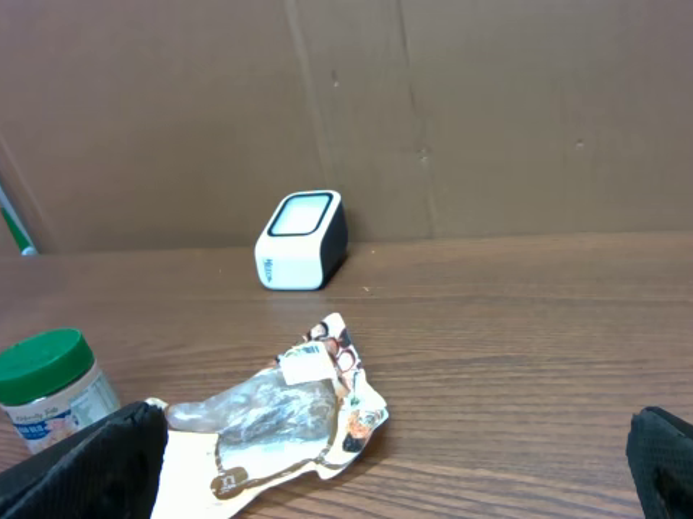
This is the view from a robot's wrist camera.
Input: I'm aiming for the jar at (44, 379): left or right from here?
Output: Left
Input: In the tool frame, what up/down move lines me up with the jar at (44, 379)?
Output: Down 0.151 meters
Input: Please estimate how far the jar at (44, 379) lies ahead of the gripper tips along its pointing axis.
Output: 0.198 meters
